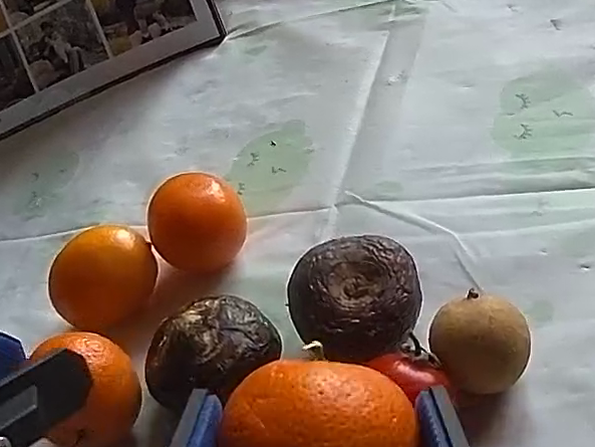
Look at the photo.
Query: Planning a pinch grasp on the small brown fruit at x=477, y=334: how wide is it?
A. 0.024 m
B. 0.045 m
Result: A
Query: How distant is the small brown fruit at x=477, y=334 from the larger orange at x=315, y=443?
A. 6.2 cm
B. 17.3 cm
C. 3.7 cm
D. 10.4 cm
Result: A
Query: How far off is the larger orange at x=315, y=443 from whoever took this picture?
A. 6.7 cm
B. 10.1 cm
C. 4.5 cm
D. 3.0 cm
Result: B
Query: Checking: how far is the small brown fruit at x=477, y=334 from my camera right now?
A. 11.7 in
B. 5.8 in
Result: B
